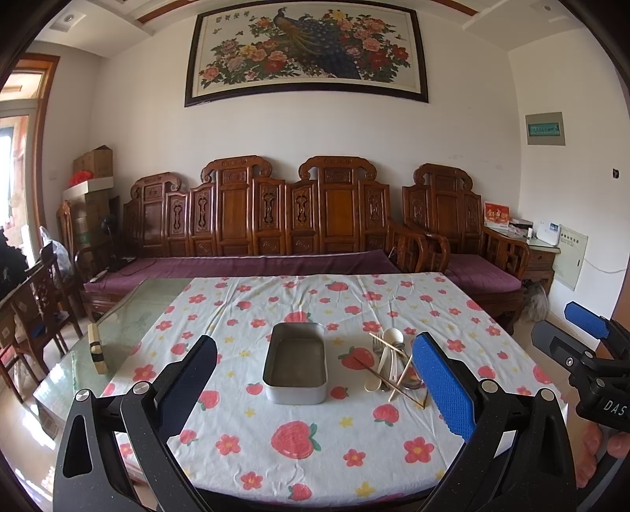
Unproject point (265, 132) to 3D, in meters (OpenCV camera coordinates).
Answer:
(-0.341, -0.934, 1.461)

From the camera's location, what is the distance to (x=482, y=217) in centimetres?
156.6

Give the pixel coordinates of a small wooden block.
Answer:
[95,351]

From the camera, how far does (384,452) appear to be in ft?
0.99

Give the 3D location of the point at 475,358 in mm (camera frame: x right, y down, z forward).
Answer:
(406, 230, 483)

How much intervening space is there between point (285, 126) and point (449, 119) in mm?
1254

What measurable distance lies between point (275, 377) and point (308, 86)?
1.72 meters

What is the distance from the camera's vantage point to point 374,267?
1340 mm

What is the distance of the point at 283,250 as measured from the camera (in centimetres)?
160.0

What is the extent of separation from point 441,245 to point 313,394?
0.98 meters

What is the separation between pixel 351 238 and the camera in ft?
5.22

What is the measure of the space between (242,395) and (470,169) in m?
2.04

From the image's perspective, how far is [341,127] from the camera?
1454mm

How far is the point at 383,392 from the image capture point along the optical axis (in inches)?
17.00

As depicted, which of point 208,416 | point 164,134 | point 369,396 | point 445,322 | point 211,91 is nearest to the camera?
point 208,416

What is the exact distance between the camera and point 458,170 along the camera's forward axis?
149.7 centimetres

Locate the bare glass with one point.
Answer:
(130, 315)

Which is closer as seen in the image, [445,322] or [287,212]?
[445,322]

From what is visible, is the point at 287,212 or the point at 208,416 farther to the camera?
the point at 287,212
